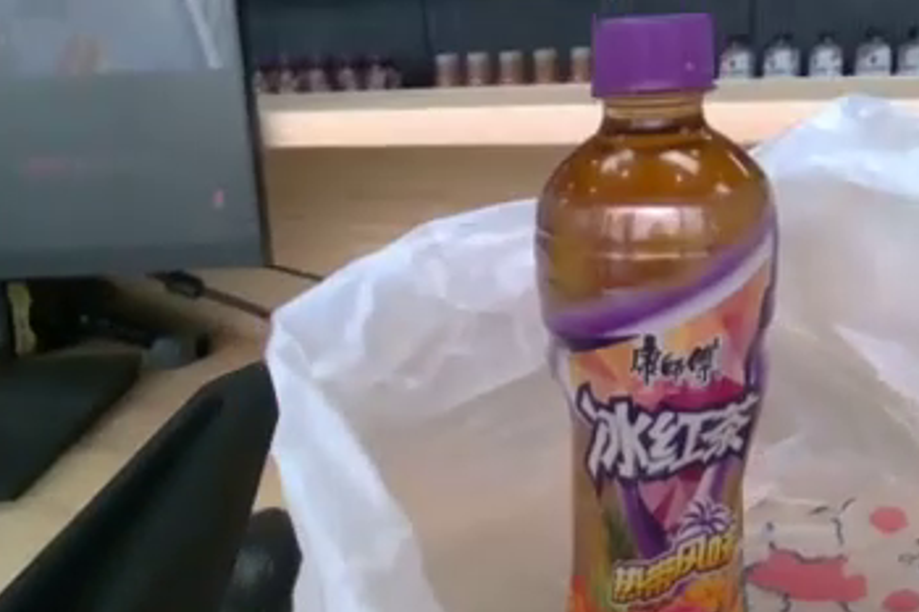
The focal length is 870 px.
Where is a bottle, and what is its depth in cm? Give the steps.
Location: (655, 208)
Opposite edges: (565, 387), (762, 387)
Size in pixels = 762 - 565 = 197 px
Physical size: about 5.1 cm
Distance from the camera = focal length * physical size / size in pixels = 870 * 5.1 / 197 = 22.5 cm
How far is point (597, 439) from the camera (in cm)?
23.3
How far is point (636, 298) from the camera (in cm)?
20.7
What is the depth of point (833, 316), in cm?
31.7
